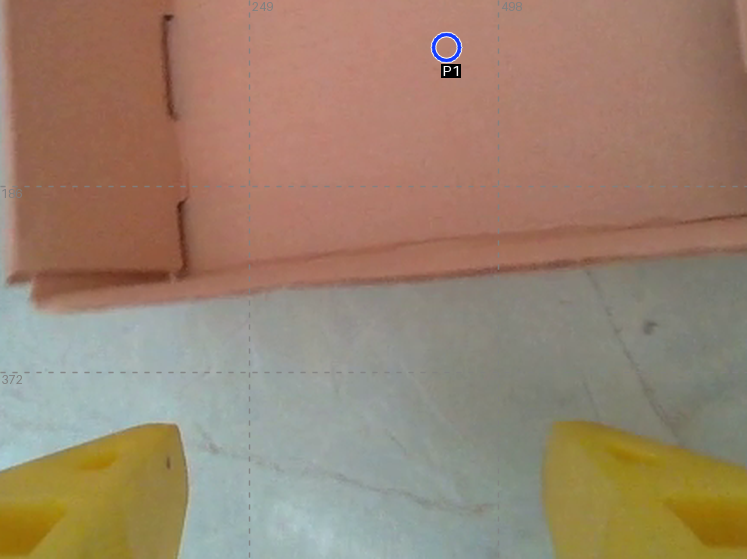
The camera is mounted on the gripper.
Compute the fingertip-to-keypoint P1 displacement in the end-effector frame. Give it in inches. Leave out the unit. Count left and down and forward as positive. -0.6, -1.7, 2.4
